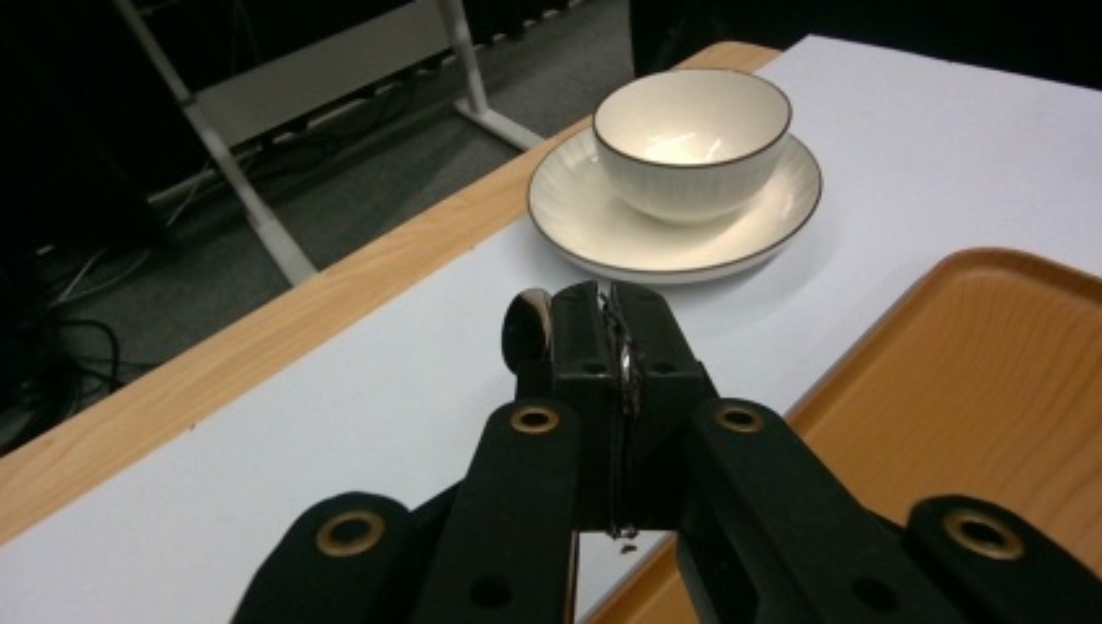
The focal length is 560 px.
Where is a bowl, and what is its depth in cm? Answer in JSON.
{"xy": [690, 126], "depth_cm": 37.1}
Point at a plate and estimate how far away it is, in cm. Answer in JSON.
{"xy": [609, 240], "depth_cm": 36.1}
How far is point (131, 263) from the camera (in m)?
1.58
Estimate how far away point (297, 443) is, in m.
0.30
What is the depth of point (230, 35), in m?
1.49
